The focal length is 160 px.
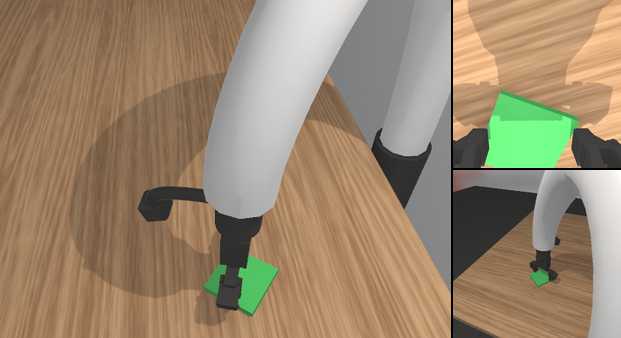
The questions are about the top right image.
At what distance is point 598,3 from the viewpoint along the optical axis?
117mm

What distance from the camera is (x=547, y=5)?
0.114 metres

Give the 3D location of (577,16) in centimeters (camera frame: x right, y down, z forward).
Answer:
(3.0, -5.0, 11.8)

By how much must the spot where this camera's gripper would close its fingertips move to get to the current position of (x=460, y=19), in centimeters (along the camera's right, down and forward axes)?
(-5.0, -9.2, -1.6)

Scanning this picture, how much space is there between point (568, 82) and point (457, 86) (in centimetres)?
9.3

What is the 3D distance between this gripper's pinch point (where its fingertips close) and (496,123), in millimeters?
31

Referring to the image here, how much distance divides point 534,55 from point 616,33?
6.5cm

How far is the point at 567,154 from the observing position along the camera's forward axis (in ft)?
0.510

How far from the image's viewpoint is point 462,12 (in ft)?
0.364

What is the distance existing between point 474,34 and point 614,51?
0.110 m

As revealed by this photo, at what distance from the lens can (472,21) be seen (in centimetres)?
11.3

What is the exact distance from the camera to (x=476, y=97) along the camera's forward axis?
0.131 metres

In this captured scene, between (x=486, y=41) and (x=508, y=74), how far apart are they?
31 millimetres

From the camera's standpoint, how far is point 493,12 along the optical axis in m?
0.113

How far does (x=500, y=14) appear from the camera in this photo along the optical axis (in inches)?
4.47

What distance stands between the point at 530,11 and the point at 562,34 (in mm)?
29

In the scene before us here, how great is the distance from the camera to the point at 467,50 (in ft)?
0.391

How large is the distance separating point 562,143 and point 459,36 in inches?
4.81

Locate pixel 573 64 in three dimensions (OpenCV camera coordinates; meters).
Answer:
(0.029, -0.016, 0.129)

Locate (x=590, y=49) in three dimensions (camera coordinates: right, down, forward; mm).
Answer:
(42, -27, 126)
